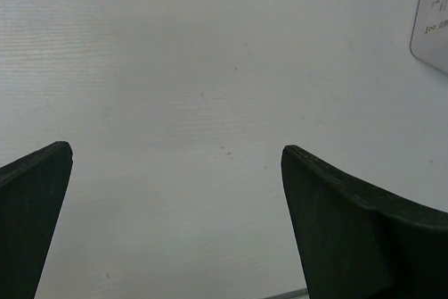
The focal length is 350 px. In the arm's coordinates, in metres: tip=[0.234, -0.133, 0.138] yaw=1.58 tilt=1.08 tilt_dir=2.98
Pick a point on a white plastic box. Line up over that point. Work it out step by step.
White plastic box: at (443, 42)
Spot straight below the gripper: (128, 159)
Gap right in the image ≈ 0.291 m
Gap up in the image ≈ 0.115 m
Image right, in the arm's axes = (cos(yaw), sin(yaw)) = (cos(1.58), sin(1.58)) = (-0.009, 1.000)
Image up, in the arm's axes = (-sin(yaw), cos(yaw)) = (-1.000, -0.009)
Move = gap right * image right + gap up * image up = 0.291 * (-0.009, 1.000) + 0.115 * (-1.000, -0.009) = (-0.118, 0.290) m
New position = tip + move = (0.234, -0.133) + (-0.118, 0.290) = (0.116, 0.157) m
Length of the move = sqrt((-0.118)^2 + 0.290^2) = 0.313 m
Lined up before moving (within 0.02 m)? 0.313 >= 0.02, so no
